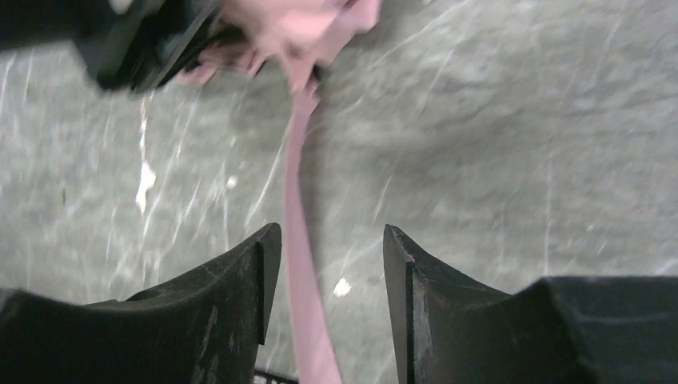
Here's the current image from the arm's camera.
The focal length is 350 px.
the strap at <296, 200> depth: 0.232 m
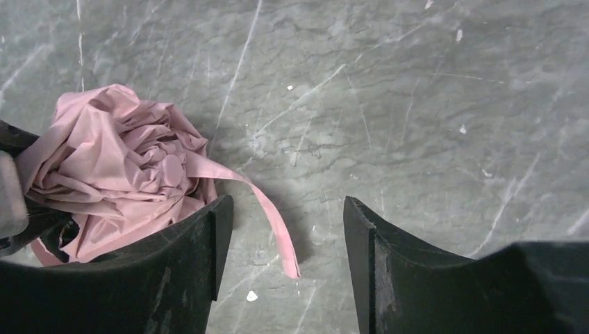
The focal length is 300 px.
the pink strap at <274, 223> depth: 0.237 m
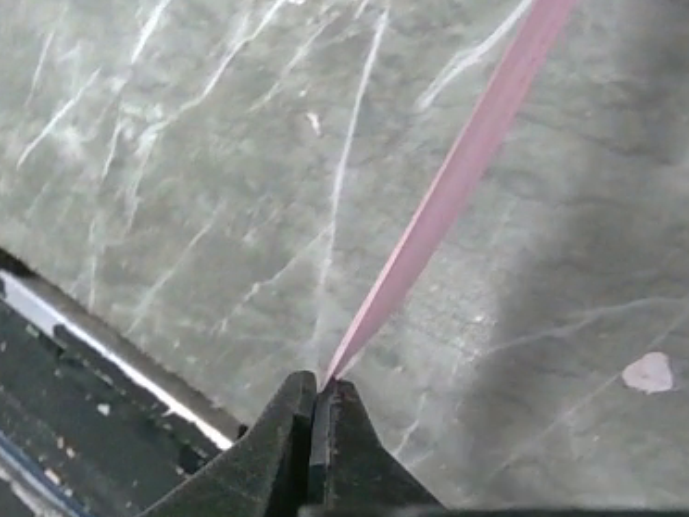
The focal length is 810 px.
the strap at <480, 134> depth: 0.185 m
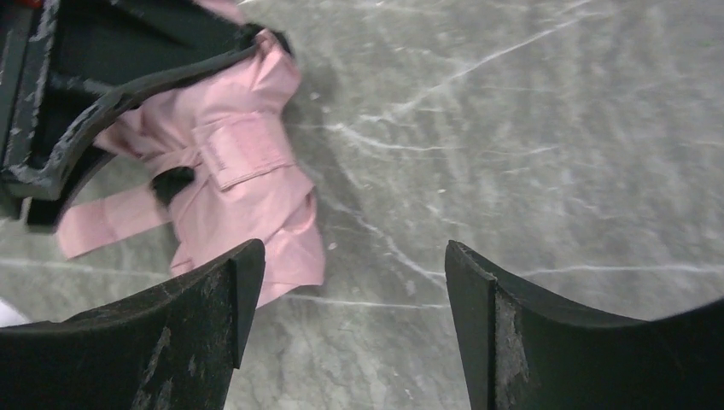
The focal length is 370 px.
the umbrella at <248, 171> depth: 0.172 m
